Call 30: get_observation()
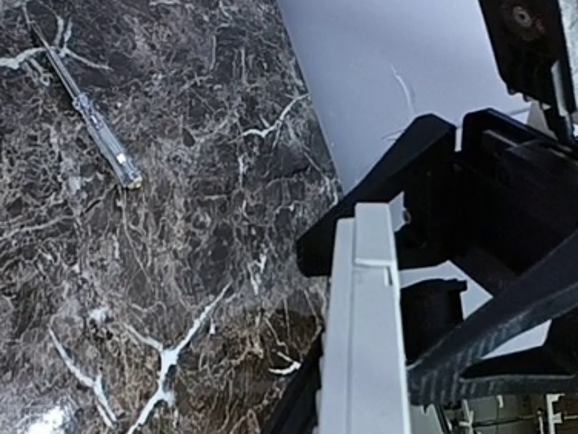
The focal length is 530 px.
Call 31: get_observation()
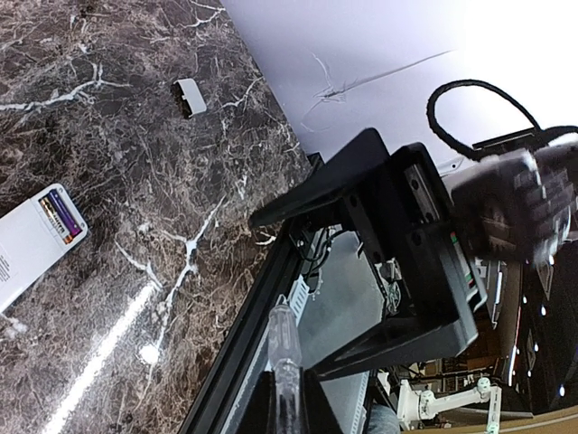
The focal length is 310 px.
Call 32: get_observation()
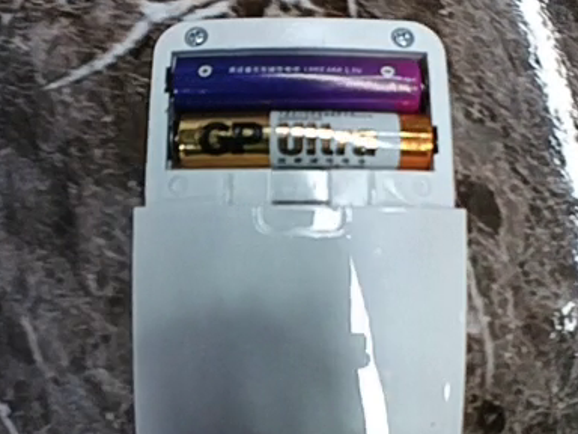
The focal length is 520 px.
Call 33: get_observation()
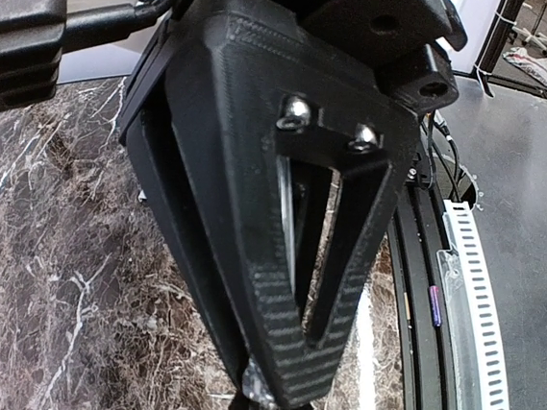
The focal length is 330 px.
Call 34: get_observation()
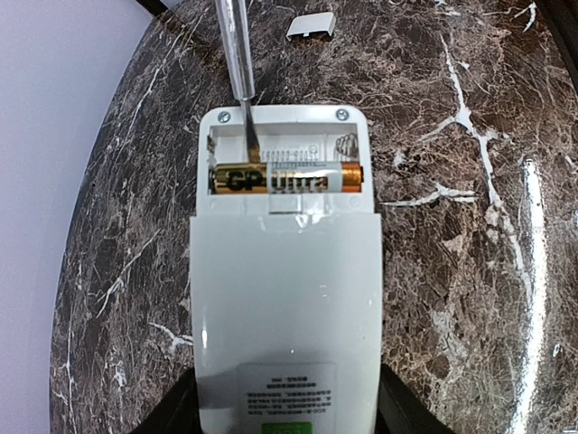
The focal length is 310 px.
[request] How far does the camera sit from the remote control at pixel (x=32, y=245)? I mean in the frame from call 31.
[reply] Maybe 0.184 m.
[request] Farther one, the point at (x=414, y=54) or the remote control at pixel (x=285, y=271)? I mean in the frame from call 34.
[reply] That would be the point at (x=414, y=54).
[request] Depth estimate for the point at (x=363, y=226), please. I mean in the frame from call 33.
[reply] 0.078 m, roughly.
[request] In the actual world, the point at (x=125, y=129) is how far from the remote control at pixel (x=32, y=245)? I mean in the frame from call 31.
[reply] 0.169 m
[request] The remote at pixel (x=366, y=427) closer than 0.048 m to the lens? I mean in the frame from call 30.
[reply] no
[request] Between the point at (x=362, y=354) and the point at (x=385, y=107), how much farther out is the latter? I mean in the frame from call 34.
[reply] Around 0.167 m, I think.
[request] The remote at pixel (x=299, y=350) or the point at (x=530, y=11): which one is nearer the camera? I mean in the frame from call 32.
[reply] Closer: the remote at pixel (x=299, y=350)
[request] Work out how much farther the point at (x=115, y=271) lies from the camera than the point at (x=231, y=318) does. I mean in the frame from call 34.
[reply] Approximately 0.279 m.
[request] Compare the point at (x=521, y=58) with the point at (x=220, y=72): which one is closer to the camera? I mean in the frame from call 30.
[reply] Looks like the point at (x=521, y=58).
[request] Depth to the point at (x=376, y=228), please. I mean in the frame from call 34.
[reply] 0.083 m.
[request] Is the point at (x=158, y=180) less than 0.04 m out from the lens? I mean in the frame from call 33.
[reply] no
